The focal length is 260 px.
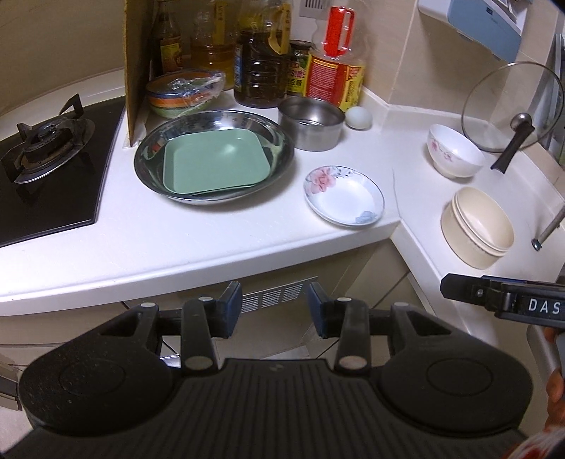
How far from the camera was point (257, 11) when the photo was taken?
356mm

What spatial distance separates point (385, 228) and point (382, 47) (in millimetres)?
372

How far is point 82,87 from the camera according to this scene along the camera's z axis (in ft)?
1.637

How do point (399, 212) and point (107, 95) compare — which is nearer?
point (399, 212)

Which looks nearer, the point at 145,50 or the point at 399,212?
the point at 399,212

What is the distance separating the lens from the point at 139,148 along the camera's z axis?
319 millimetres

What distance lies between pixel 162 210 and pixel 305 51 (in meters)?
0.435

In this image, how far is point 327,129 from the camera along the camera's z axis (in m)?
0.375

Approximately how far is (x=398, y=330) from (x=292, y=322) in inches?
21.84

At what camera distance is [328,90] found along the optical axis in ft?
1.429

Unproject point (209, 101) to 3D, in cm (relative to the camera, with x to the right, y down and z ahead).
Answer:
(-12.1, -21.7, 43.1)

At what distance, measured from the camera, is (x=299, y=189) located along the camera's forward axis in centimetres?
34.2

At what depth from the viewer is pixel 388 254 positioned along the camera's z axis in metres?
0.384

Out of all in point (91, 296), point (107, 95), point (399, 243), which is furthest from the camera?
point (107, 95)

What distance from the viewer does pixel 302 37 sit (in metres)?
0.510

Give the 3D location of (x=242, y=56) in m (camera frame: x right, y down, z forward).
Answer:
(-0.064, -0.310, 0.420)

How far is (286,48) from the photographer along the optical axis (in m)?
0.414

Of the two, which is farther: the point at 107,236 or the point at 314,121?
the point at 314,121

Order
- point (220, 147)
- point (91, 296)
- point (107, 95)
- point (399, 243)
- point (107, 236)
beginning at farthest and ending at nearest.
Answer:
1. point (107, 95)
2. point (220, 147)
3. point (399, 243)
4. point (107, 236)
5. point (91, 296)

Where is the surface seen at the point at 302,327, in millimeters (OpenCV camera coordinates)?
(69, 291, 677)

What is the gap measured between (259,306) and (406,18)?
59.0 cm

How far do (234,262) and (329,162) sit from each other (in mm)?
220

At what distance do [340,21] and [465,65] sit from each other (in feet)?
1.098
